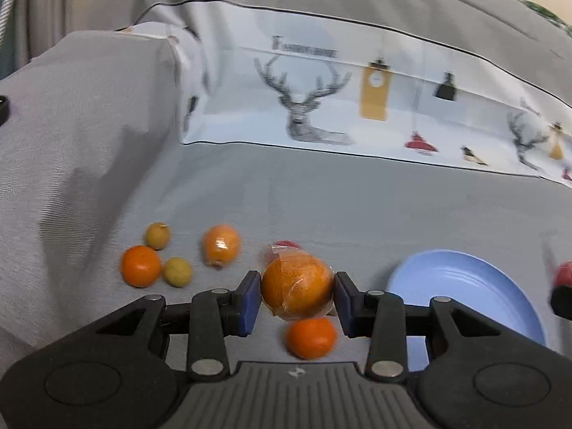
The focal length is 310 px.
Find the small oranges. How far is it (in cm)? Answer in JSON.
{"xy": [140, 265], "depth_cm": 24.2}
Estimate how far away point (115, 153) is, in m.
0.219
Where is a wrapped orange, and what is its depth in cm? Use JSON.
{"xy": [296, 290], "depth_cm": 14.3}
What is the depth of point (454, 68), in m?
0.579
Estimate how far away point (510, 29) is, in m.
0.543
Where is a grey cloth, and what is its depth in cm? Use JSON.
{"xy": [411, 213], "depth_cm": 42.2}
